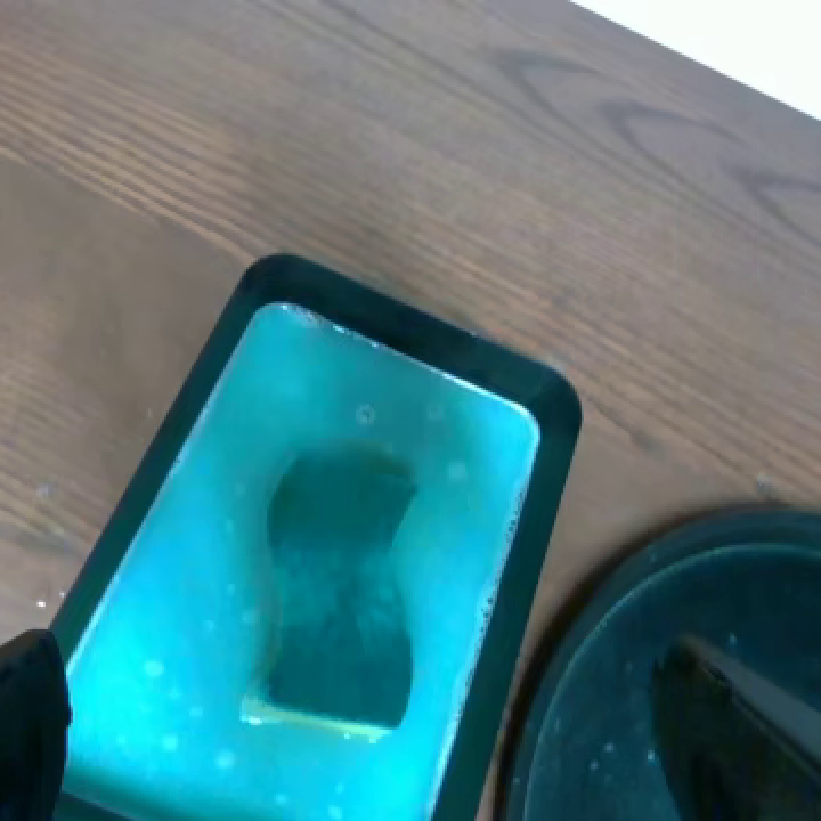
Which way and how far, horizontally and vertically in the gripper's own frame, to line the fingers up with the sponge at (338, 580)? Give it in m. Left 0.010 m, down 0.141 m.
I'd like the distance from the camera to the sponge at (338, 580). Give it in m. 0.331 m.
